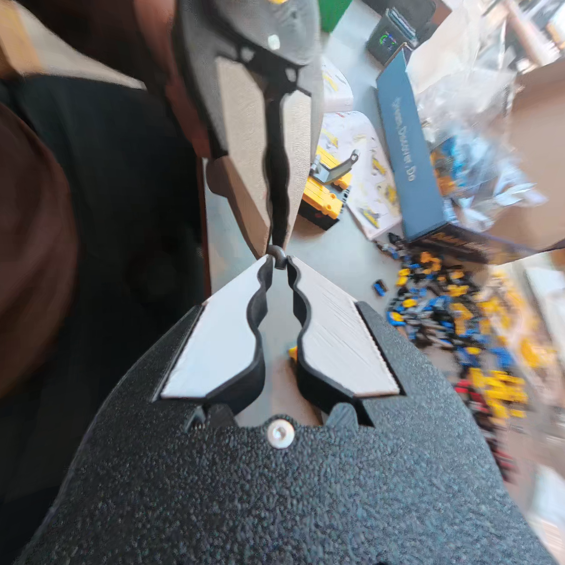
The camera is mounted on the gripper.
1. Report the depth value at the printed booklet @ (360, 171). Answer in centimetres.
32.2 centimeters
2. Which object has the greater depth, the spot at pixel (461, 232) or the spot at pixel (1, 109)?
The spot at pixel (461, 232)
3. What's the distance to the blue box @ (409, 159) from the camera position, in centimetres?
33.4 centimeters
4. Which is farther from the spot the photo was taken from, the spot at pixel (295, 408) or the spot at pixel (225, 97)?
The spot at pixel (295, 408)
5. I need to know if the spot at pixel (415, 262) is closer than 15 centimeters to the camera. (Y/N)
N
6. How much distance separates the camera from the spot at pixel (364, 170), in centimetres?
32.7 centimeters
